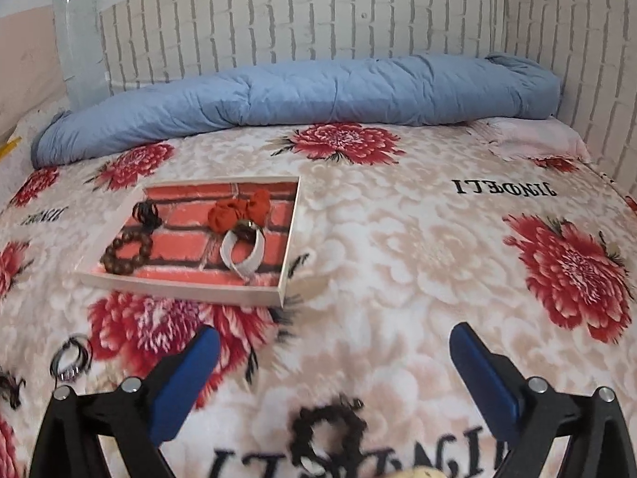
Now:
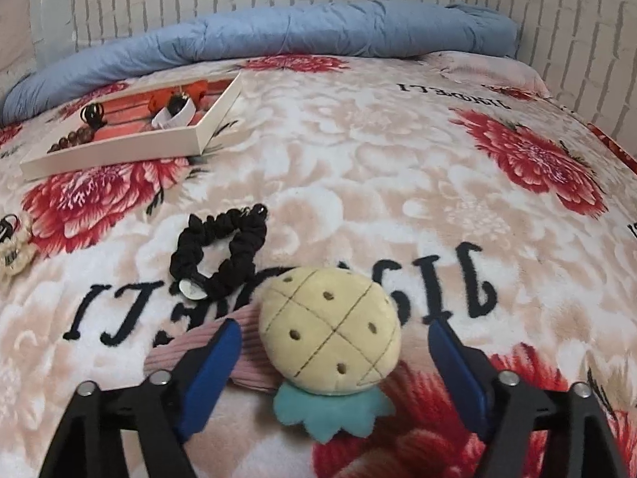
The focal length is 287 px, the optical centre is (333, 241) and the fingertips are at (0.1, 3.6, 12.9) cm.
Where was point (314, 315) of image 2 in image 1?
out of view
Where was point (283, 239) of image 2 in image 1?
[376, 425]
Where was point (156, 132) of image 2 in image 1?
[235, 286]
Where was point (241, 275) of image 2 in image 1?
[348, 455]
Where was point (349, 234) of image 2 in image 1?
[422, 415]
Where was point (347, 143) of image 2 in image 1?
[419, 300]
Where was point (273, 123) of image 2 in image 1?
[347, 271]
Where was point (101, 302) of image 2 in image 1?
[232, 467]
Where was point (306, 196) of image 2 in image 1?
[389, 379]
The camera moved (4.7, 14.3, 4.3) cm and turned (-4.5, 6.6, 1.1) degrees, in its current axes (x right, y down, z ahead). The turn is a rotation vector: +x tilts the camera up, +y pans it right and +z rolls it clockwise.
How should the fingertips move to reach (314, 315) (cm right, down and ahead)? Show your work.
Same point in image 1: out of view, so can't triangulate
Depth by eye ≈ 10.4 cm
Right of the camera = (x - centre x) * depth / focal length = (314 - 333) * 10.4 / 287 = -0.7 cm
Down from the camera = (y - centre y) * depth / focal length = (315 - 241) * 10.4 / 287 = 2.7 cm
Offset = (right, down, depth) - fingertips = (-0.7, 2.7, 10.4) - (0.1, 3.6, 12.9) = (-0.8, -0.9, -2.5) cm
Between the fingers? maybe
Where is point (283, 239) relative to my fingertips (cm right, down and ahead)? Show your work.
Same point in image 1: (376, 425)
Lens distortion: too large to triangulate
Depth by eye ≈ 18.5 cm
Right of the camera = (x - centre x) * depth / focal length = (283 - 333) * 18.5 / 287 = -3.2 cm
Down from the camera = (y - centre y) * depth / focal length = (239 - 241) * 18.5 / 287 = -0.1 cm
Offset = (right, down, depth) - fingertips = (-3.2, -0.1, 18.5) - (0.1, 3.6, 12.9) = (-3.3, -3.7, 5.6) cm
Between the fingers? no
